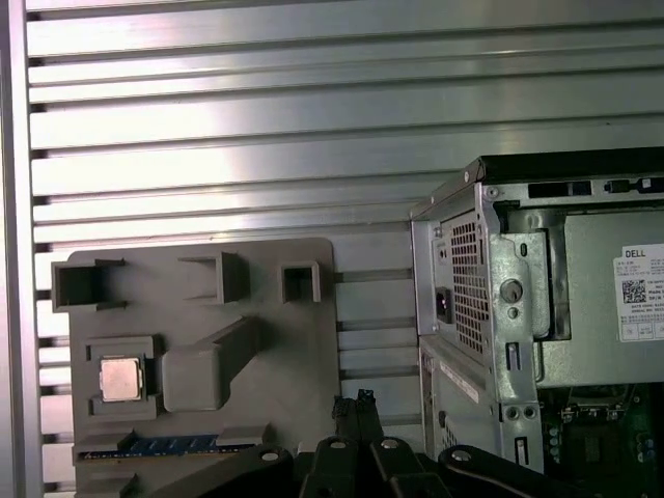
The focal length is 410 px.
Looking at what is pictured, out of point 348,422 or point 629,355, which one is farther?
point 629,355

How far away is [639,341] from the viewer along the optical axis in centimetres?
18.0

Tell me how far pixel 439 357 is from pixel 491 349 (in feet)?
0.32

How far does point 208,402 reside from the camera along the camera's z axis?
19.2 centimetres

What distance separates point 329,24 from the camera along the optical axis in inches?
13.65

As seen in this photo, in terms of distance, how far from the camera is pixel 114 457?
30.7 cm

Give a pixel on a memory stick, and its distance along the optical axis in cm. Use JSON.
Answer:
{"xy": [167, 447], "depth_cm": 31.4}

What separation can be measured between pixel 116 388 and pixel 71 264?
10.3cm

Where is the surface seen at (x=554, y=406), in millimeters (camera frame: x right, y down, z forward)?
(173, 118, 316)

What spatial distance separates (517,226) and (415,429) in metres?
0.23

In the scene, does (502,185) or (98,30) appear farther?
(98,30)

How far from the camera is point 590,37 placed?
1.131ft

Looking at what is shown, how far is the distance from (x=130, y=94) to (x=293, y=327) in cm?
24.1

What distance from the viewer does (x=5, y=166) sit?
0.35 m

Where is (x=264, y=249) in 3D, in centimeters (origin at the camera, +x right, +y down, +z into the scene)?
(-5.6, -0.4, 33.6)

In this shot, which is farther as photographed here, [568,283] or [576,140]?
[576,140]

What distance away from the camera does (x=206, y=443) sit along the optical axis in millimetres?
315

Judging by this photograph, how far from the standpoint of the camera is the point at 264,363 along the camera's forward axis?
333 millimetres
